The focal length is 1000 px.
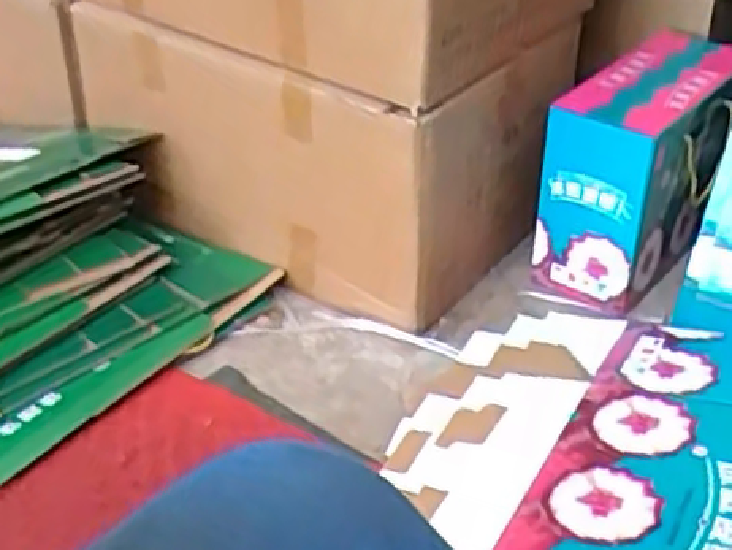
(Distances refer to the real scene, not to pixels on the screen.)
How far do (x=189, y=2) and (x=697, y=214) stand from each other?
30.85 inches

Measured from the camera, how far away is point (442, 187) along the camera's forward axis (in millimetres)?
1200

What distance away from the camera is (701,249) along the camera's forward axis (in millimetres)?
1329

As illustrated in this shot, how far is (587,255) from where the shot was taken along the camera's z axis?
134.6 cm

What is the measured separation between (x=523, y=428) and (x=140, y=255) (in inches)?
24.05

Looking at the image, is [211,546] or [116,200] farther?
[116,200]

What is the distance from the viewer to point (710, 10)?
64.40 inches

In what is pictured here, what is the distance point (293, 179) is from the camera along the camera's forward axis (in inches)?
51.09

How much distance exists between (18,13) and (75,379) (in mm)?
651

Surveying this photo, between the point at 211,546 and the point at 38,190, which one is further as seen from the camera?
the point at 38,190

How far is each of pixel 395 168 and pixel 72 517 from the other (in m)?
0.527

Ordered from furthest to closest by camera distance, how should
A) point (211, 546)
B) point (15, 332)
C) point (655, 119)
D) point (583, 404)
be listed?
point (655, 119), point (15, 332), point (583, 404), point (211, 546)

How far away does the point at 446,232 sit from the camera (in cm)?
123.6

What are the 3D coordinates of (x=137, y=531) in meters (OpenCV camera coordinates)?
(-0.094, 0.105, 0.414)

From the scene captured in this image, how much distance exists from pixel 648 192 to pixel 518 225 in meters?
0.225

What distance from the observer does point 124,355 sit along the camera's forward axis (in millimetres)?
1238

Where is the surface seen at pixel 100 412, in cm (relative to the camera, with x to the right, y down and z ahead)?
(-30.2, 15.7, 115.1)

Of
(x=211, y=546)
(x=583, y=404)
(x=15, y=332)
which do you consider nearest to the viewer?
(x=211, y=546)

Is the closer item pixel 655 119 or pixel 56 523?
pixel 56 523

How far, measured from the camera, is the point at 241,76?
127.8 centimetres

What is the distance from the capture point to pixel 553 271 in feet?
4.583

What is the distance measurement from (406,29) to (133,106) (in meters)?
0.521

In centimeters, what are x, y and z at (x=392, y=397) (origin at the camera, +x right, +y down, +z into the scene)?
(3.1, 14.4, 118.8)
